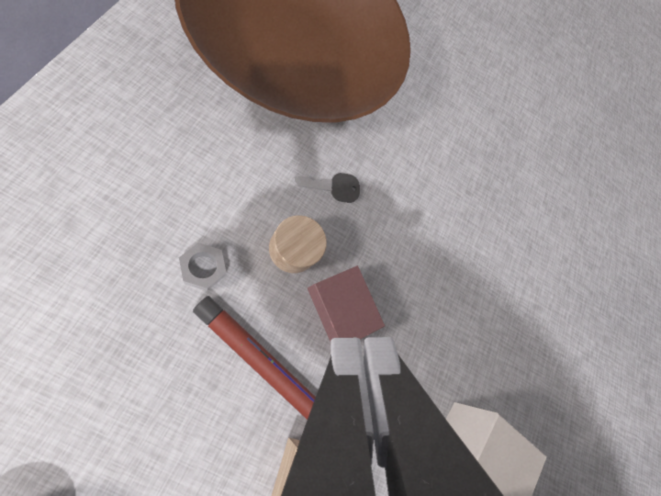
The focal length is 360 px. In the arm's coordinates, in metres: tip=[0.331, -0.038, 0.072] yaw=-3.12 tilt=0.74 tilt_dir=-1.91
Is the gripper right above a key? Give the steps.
Key: at (334, 186)
Where the gripper would land, going straight down: (275, 346)
Offset right in the picture ≈ 0.043 m
Offset up in the picture ≈ 0.119 m
Picture right, in the arm's axes = (cos(yaw), sin(yaw)) = (cos(-3.12), sin(-3.12)) = (-1.000, -0.022)
Picture up, in the arm's axes = (-sin(yaw), cos(yaw)) = (0.022, -1.000)
Move = offset right * picture right + offset up * picture up = 0.043 * (-1.000, -0.022) + 0.119 * (0.022, -1.000) = (-0.040, -0.120) m
New position = tip + move = (0.331, -0.038) + (-0.040, -0.120) = (0.291, -0.158) m
Distance to move = sqrt((-0.040)^2 + (-0.120)^2) = 0.126 m
Lined up (within 0.02 m)? 0.126 >= 0.02, so no
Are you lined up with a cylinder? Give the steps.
Cylinder: at (297, 244)
Where the gripper would land, going straight down: (275, 346)
Offset right in the picture ≈ 0.009 m
Offset up in the picture ≈ 0.064 m
Picture right, in the arm's axes = (cos(yaw), sin(yaw)) = (cos(-3.12), sin(-3.12)) = (-1.000, -0.022)
Picture up, in the arm's axes = (-sin(yaw), cos(yaw)) = (0.022, -1.000)
Move = offset right * picture right + offset up * picture up = 0.009 * (-1.000, -0.022) + 0.064 * (0.022, -1.000) = (-0.008, -0.064) m
New position = tip + move = (0.331, -0.038) + (-0.008, -0.064) = (0.323, -0.102) m
Distance to move = sqrt((-0.008)^2 + (-0.064)^2) = 0.064 m
Lined up (within 0.02 m)? 0.064 >= 0.02, so no
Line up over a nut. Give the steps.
Nut: at (197, 253)
Where the gripper would land, going straight down: (275, 346)
Offset right in the picture ≈ -0.052 m
Offset up in the picture ≈ 0.058 m
Picture right, in the arm's axes = (cos(yaw), sin(yaw)) = (cos(-3.12), sin(-3.12)) = (-1.000, -0.022)
Picture up, in the arm's axes = (-sin(yaw), cos(yaw)) = (0.022, -1.000)
Move = offset right * picture right + offset up * picture up = -0.052 * (-1.000, -0.022) + 0.058 * (0.022, -1.000) = (0.053, -0.057) m
New position = tip + move = (0.331, -0.038) + (0.053, -0.057) = (0.384, -0.095) m
Distance to move = sqrt(0.053^2 + (-0.057)^2) = 0.078 m
Lined up to begin with (within 0.02 m)? 0.078 >= 0.02, so no
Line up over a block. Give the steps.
Block: at (346, 305)
Where the gripper would land, going straight down: (275, 346)
Offset right in the picture ≈ 0.044 m
Offset up in the picture ≈ 0.026 m
Picture right, in the arm's axes = (cos(yaw), sin(yaw)) = (cos(-3.12), sin(-3.12)) = (-1.000, -0.022)
Picture up, in the arm's axes = (-sin(yaw), cos(yaw)) = (0.022, -1.000)
Move = offset right * picture right + offset up * picture up = 0.044 * (-1.000, -0.022) + 0.026 * (0.022, -1.000) = (-0.043, -0.027) m
New position = tip + move = (0.331, -0.038) + (-0.043, -0.027) = (0.288, -0.065) m
Distance to move = sqrt((-0.043)^2 + (-0.027)^2) = 0.051 m
Lined up to begin with (within 0.02 m)? 0.051 >= 0.02, so no
